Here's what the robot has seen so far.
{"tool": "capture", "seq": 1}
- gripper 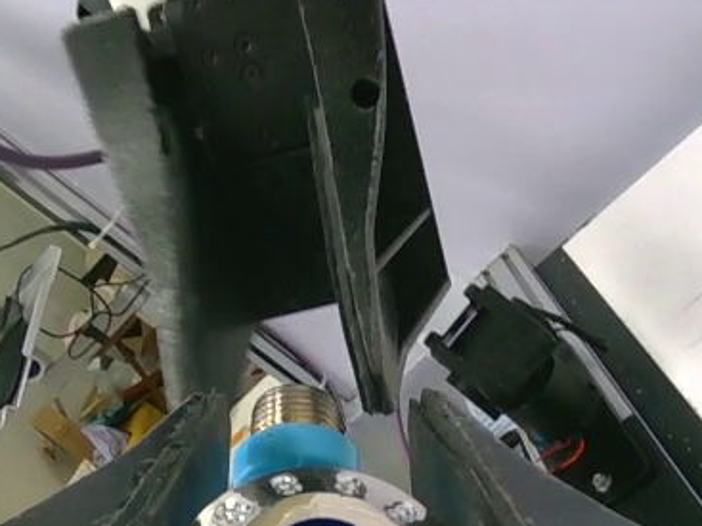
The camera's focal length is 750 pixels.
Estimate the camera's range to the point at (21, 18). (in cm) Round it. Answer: Depth: 74 cm.
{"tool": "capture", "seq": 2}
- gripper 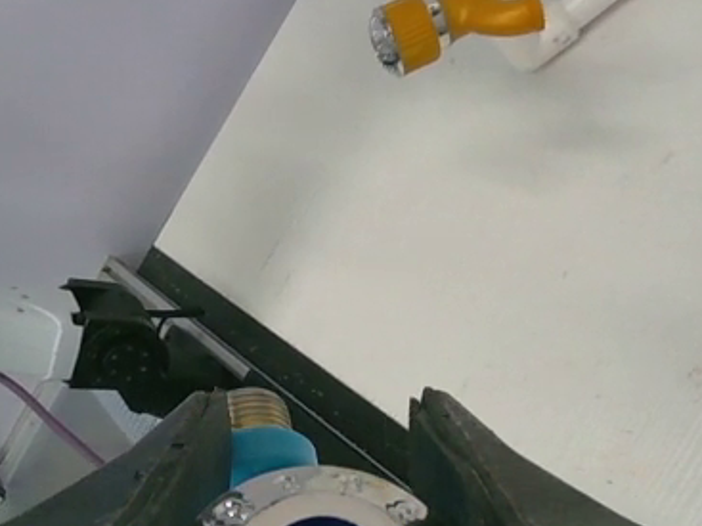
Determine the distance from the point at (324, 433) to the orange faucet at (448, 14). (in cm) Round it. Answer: 30 cm or so.
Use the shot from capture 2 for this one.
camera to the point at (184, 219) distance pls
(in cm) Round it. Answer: I'd say 83 cm.
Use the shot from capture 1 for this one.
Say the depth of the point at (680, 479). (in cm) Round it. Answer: The point at (680, 479) sits about 51 cm away.
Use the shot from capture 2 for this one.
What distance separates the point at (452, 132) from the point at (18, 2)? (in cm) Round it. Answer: About 46 cm apart.
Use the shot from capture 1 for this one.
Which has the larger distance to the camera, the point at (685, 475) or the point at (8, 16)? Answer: The point at (8, 16) is the farther one.
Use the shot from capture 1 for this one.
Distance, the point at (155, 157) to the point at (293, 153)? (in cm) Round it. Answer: It comes to 4 cm.
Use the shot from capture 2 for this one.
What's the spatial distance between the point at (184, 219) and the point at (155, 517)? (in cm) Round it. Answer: It comes to 76 cm.
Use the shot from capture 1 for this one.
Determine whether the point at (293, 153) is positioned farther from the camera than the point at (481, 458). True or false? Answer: True.
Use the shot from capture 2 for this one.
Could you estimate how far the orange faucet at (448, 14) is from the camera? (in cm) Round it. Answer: It's roughly 40 cm from the lens.
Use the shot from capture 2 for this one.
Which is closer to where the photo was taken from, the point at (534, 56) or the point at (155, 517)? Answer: The point at (155, 517) sits closer.
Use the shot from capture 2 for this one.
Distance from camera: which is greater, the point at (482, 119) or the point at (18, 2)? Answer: The point at (18, 2) lies farther out.
